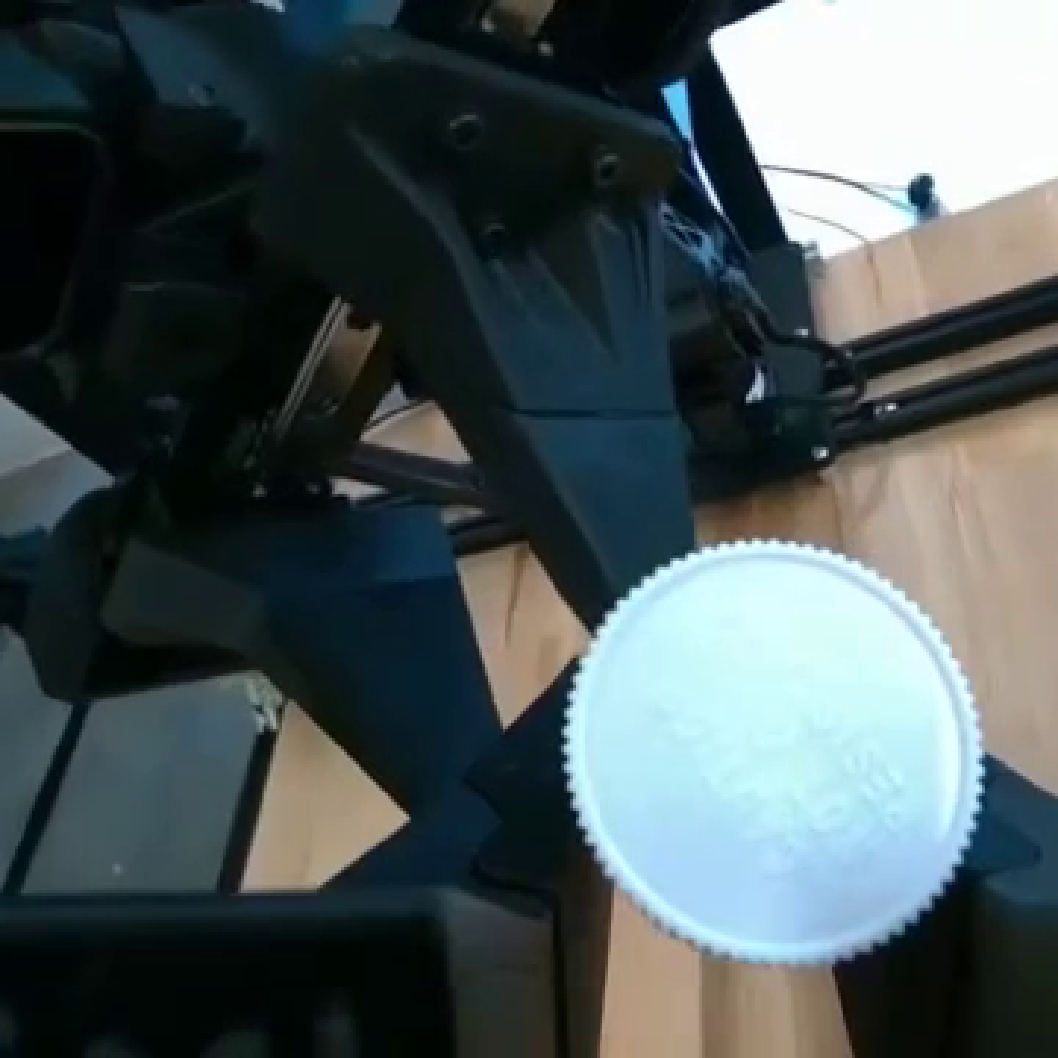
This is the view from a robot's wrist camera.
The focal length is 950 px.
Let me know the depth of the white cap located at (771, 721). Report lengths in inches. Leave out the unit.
2.5
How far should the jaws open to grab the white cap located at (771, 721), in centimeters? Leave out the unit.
2.7
